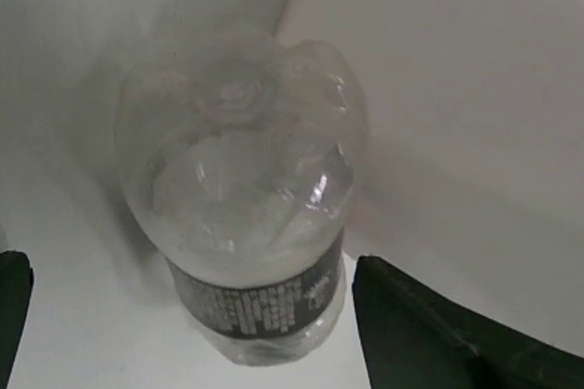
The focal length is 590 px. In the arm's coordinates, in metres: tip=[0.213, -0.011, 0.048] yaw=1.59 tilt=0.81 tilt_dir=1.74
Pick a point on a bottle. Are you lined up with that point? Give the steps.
Bottle: at (243, 212)
Going straight down, the gripper lands at: (188, 266)
Offset right in the picture ≈ 0.008 m
Offset up in the picture ≈ 0.022 m
Picture right, in the arm's axes = (cos(yaw), sin(yaw)) = (cos(1.59), sin(1.59)) = (-0.019, 1.000)
Picture up, in the arm's axes = (-sin(yaw), cos(yaw)) = (-1.000, -0.019)
Move = offset right * picture right + offset up * picture up = 0.008 * (-0.019, 1.000) + 0.022 * (-1.000, -0.019) = (-0.022, 0.008) m
Goal = tip + move = (0.213, -0.011) + (-0.022, 0.008) = (0.191, -0.003) m
Length of the move = sqrt((-0.022)^2 + 0.008^2) = 0.023 m
Lined up (within 0.02 m)? 0.023 >= 0.02, so no
